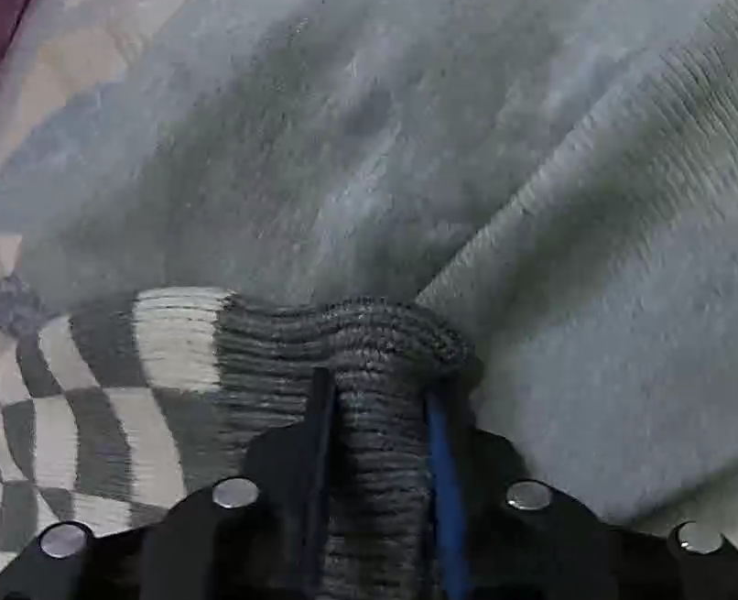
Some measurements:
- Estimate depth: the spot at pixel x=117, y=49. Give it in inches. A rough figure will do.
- 11 in.
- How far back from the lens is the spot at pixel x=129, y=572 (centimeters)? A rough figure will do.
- It's about 7 cm away.
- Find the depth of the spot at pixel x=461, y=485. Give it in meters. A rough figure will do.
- It's 0.08 m away.
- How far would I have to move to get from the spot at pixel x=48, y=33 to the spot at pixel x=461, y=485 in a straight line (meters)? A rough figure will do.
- My estimate is 0.42 m.
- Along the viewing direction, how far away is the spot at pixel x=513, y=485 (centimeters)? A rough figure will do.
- The camera is 8 cm from the spot at pixel x=513, y=485.
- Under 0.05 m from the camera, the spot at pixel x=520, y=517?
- no
